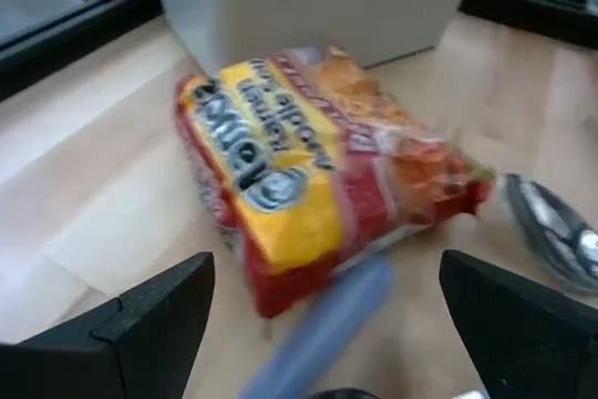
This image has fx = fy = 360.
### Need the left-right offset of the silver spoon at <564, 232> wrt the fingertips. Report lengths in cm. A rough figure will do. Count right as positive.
+10

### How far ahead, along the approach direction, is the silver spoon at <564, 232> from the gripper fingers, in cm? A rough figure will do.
4

